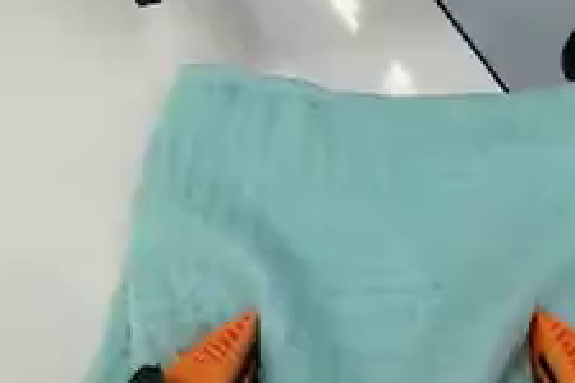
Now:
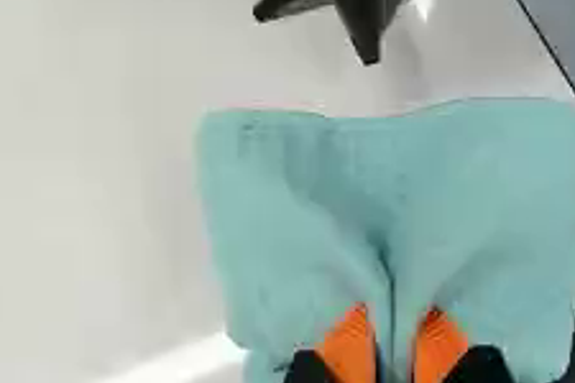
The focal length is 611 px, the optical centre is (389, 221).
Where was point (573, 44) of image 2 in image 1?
[521, 80]
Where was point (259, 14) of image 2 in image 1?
out of view
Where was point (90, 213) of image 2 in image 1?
out of view
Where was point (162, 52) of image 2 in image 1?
out of view
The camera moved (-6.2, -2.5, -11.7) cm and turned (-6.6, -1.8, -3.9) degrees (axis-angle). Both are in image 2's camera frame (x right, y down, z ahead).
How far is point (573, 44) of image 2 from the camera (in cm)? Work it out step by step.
Match in image 1: (521, 80)
Lens distortion: small
With the camera's turn undone = (521, 80) rotated by (6.6, 1.8, 3.9) degrees = (558, 13)
Disparity in y = 13 − 44 = -31 px
Pixels from centre = 13 − 221 = -208 px
Depth = (focal length × move down − pixels from centre × move ahead) / disparity = (611 × (-2.5) − (-208) × (-11.7)) / (-31) = (-1527.5 − 2433.6) / (-31) = -3961.1 / (-31) = 127.8 cm
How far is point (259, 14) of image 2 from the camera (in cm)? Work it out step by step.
Match in image 1: out of view, so can't triangulate
Estimated depth ≈ 37.6 cm
